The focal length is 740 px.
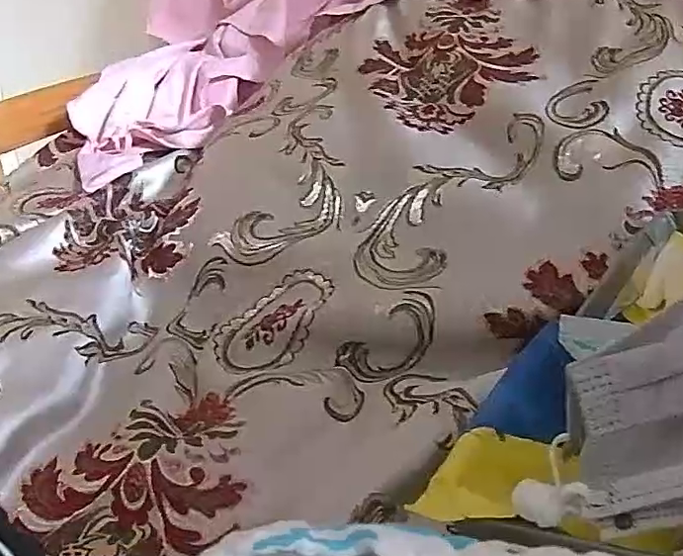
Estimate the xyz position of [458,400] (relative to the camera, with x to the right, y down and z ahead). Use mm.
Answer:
(50, 53, 311)

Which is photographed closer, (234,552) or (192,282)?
(234,552)

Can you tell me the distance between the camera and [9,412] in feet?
1.144

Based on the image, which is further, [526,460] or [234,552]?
[526,460]

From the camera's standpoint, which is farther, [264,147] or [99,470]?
[264,147]

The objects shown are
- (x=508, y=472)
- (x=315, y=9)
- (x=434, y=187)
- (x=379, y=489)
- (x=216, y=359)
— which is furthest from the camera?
(x=315, y=9)

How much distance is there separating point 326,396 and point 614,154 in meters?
0.235

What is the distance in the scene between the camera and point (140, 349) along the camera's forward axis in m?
0.438

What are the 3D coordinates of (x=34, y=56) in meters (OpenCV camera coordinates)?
(-0.618, -0.467, 1.340)

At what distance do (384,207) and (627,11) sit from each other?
275 millimetres

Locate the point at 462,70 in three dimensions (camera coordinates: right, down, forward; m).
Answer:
(0.086, -0.162, 0.546)

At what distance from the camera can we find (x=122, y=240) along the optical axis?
0.507m

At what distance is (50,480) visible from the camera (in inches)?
13.12

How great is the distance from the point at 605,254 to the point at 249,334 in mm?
206

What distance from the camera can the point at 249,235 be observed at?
1.567ft

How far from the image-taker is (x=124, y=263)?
479 mm

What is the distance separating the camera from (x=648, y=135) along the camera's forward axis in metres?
0.437

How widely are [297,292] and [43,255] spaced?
18.3 cm

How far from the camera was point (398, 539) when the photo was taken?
133 millimetres

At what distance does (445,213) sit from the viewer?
44.3cm

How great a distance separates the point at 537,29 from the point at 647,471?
464mm

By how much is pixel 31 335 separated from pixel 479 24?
1.378 feet

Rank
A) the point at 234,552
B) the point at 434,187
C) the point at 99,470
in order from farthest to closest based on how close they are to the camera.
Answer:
the point at 434,187
the point at 99,470
the point at 234,552
